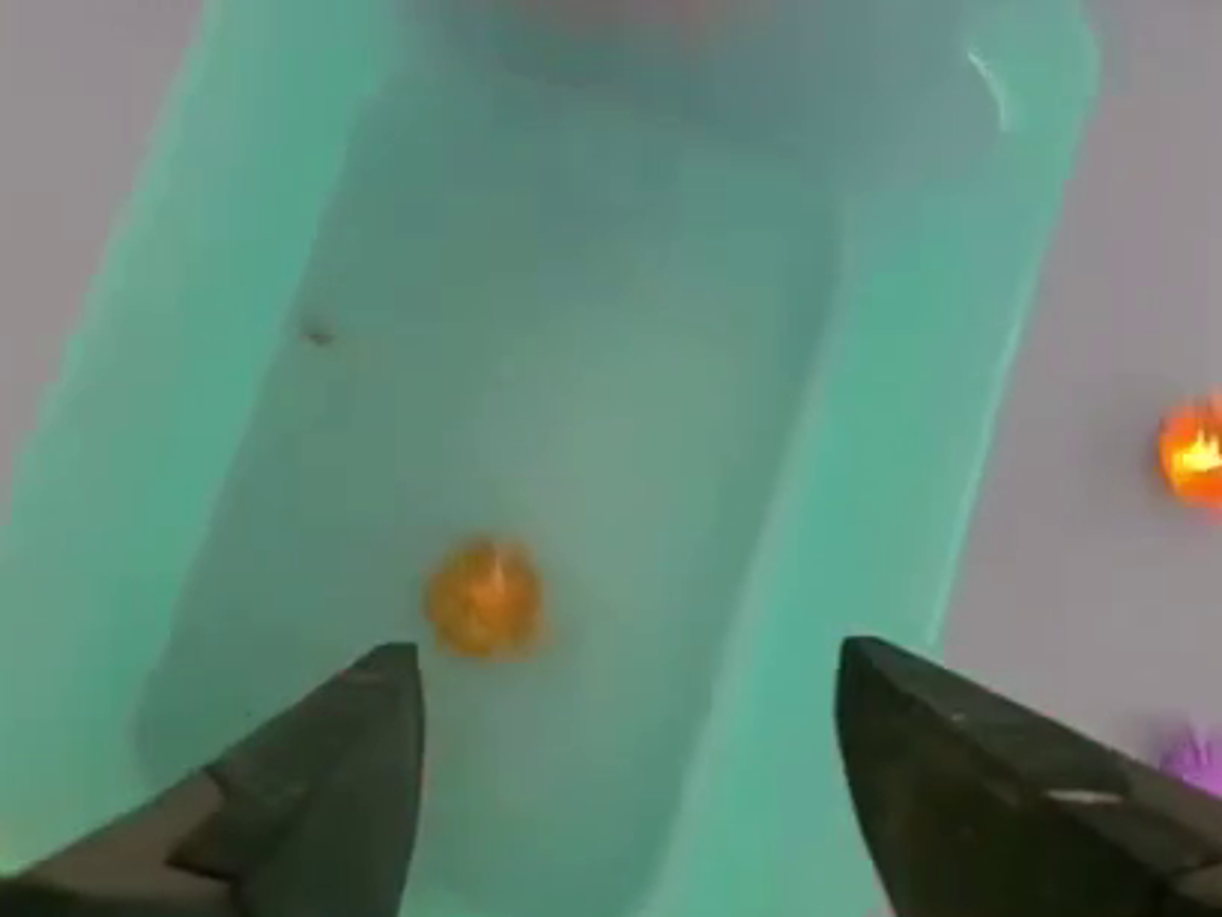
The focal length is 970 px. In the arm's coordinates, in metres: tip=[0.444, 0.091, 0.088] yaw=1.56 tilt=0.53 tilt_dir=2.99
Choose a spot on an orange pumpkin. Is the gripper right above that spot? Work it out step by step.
Orange pumpkin: at (1217, 449)
Where the gripper would land: (548, 699)
Offset right in the picture ≈ 0.143 m
Offset up in the picture ≈ 0.053 m
Picture right, in the arm's axes = (cos(yaw), sin(yaw)) = (cos(1.56), sin(1.56)) = (0.011, 1.000)
Picture up, in the arm's axes = (-sin(yaw), cos(yaw)) = (-1.000, 0.011)
Move = offset right × picture right + offset up × picture up = 0.143 × (0.011, 1.000) + 0.053 × (-1.000, 0.011) = (-0.051, 0.144) m
New position = tip + move = (0.444, 0.091) + (-0.051, 0.144) = (0.393, 0.235) m
Length of the move = √((-0.051)² + 0.144²) = 0.153 m
Lined up (within 0.02 m)? 0.153 ≥ 0.02, so no
